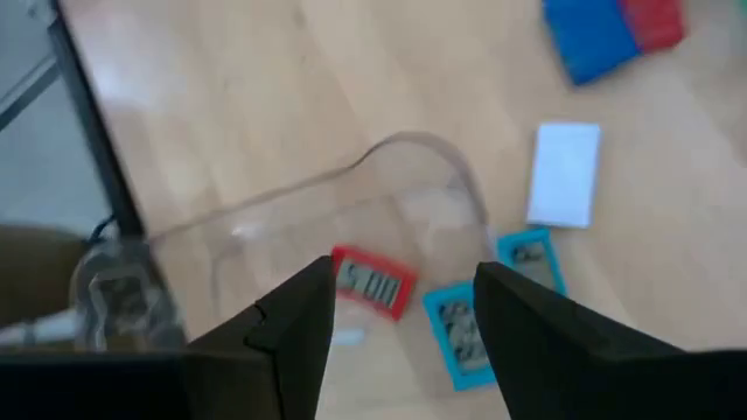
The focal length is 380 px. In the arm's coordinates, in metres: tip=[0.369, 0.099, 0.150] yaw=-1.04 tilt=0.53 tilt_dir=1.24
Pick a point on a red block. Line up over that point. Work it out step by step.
Red block: pixel (655, 19)
Going straight down, the gripper lands at: (471, 242)
Error right in the picture ≈ 0.106 m
Error up in the picture ≈ 0.133 m
Picture right, in the arm's axes = (cos(yaw), sin(yaw)) = (cos(-1.04), sin(-1.04)) = (0.506, -0.862)
Picture up, in the arm's axes = (-sin(yaw), cos(yaw)) = (0.862, 0.506)
Move = error right × picture right + error up × picture up = 0.106 × (0.506, -0.862) + 0.133 × (0.862, 0.506) = (0.168, -0.024) m
New position = tip + move = (0.369, 0.099) + (0.168, -0.024) = (0.537, 0.075) m
Length of the move = √(0.168² + (-0.024)²) = 0.170 m
Lined up before moving (within 0.02 m)? 0.170 ≥ 0.02, so no
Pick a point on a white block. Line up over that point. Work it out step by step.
White block: pixel (566, 149)
Going straight down, the gripper lands at: (471, 242)
Error right in the picture ≈ 0.058 m
Error up in the picture ≈ 0.057 m
Picture right, in the arm's axes = (cos(yaw), sin(yaw)) = (cos(-1.04), sin(-1.04)) = (0.506, -0.862)
Picture up, in the arm's axes = (-sin(yaw), cos(yaw)) = (0.862, 0.506)
Move = error right × picture right + error up × picture up = 0.058 × (0.506, -0.862) + 0.057 × (0.862, 0.506) = (0.078, -0.021) m
New position = tip + move = (0.369, 0.099) + (0.078, -0.021) = (0.447, 0.078) m
Length of the move = √(0.078² + (-0.021)²) = 0.081 m
Lined up before moving (within 0.02 m)? 0.081 ≥ 0.02, so no
